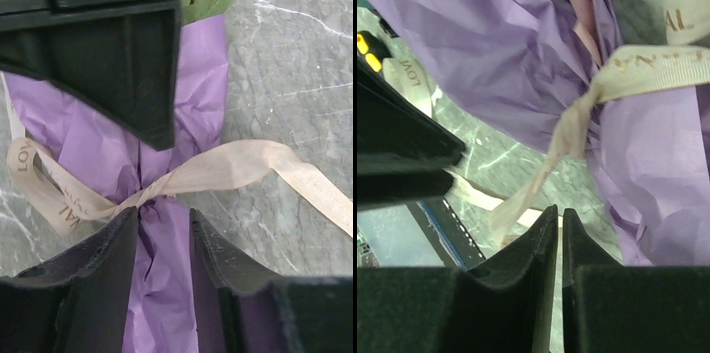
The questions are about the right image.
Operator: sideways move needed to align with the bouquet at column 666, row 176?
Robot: 4.2cm to the right.
